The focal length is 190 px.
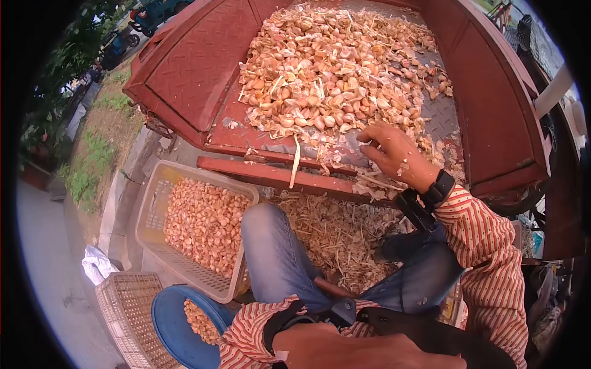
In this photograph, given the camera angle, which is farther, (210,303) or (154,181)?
(154,181)

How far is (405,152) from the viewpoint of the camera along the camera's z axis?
228mm

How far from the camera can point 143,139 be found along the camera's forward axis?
36.00 inches

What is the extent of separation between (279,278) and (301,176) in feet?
0.76

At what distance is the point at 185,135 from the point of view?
0.32 metres

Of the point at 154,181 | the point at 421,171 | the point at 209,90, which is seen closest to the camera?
the point at 421,171

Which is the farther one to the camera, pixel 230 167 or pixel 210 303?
pixel 210 303

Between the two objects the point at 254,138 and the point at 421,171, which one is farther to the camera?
the point at 254,138

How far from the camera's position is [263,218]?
1.367 feet

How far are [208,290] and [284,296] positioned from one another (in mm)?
297

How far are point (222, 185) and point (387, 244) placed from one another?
24.58 inches

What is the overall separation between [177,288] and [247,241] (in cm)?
32.5

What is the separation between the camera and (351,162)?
356mm

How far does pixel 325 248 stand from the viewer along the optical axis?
2.210 ft

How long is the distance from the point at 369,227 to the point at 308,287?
0.34m

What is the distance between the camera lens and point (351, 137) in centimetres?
36.8

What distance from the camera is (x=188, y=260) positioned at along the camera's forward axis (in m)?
0.65

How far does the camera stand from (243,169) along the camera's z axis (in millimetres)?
364

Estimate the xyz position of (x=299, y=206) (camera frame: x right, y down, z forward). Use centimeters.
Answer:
(-3.2, 6.8, 73.8)

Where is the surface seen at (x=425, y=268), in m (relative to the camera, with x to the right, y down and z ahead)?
(0.223, 0.151, 0.284)

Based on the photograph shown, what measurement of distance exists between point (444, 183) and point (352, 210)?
0.48m

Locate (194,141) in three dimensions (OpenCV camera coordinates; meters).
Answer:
(-0.249, -0.106, 0.353)

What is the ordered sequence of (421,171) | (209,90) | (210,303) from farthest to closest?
(210,303), (209,90), (421,171)
